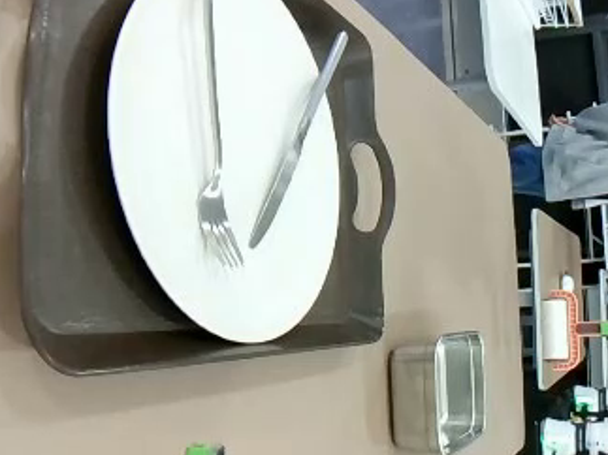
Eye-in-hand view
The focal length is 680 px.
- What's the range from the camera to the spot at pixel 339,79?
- Depth: 23.8 inches.
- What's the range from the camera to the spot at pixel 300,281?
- Depth: 19.8 inches.
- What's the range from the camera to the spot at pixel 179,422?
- Depth: 15.8 inches.
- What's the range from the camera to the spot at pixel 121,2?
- Depth: 15.0 inches.
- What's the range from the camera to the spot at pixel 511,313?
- Depth: 46.0 inches.
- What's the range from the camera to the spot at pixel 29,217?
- Depth: 11.7 inches.
